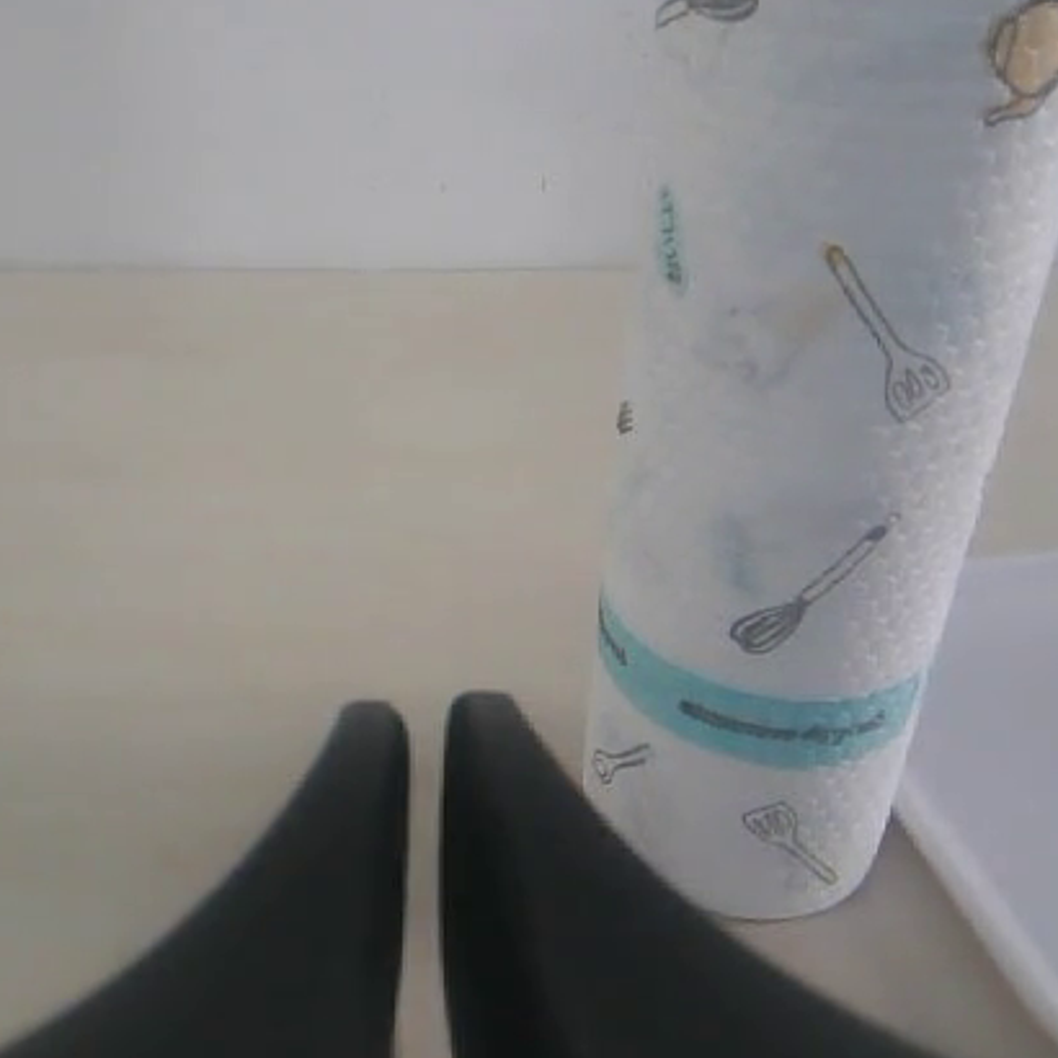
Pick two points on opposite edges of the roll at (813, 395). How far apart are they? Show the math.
Real size: about 7.7 cm
Endpoints: (634, 342), (997, 451)
Apparent size = sqrt((997 - 634)^2 + (451 - 342)^2) = 379 px
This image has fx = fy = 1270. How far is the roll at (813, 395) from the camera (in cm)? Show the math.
Depth = focal length * real size / apparent size = 1270 * 7.7 / 379 = 25.8 cm
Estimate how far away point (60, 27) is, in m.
0.592
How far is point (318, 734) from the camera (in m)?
0.379
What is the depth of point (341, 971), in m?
0.071
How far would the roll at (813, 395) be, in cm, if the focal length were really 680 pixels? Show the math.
Depth = focal length * real size / apparent size = 680 * 7.7 / 379 = 13.8 cm
